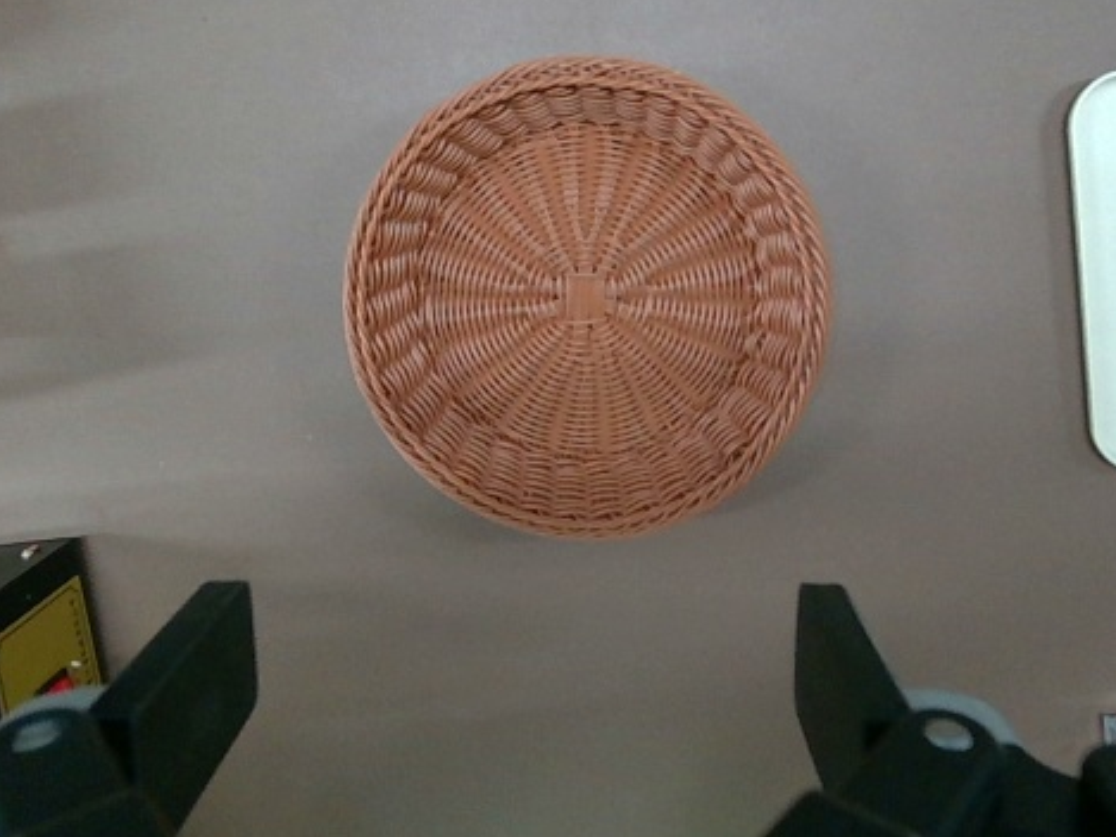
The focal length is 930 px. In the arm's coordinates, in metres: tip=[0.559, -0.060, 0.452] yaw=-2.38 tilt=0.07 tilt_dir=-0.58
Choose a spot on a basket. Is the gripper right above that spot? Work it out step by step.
Basket: pixel (588, 298)
Spot straight below the gripper: (589, 313)
Error right in the picture ≈ 0.000 m
Error up in the picture ≈ 0.010 m
Picture right, in the arm's axes = (cos(yaw), sin(yaw)) = (cos(-2.38), sin(-2.38)) = (-0.724, -0.690)
Picture up, in the arm's axes = (-sin(yaw), cos(yaw)) = (0.690, -0.724)
Move = error right × picture right + error up × picture up = 0.000 × (-0.724, -0.690) + 0.010 × (0.690, -0.724) = (0.007, -0.007) m
New position = tip + move = (0.559, -0.060) + (0.007, -0.007) = (0.566, -0.067) m
Length of the move = √(0.007² + (-0.007)²) = 0.010 m
Lined up (within 0.02 m)? 0.010 < 0.02, so yes
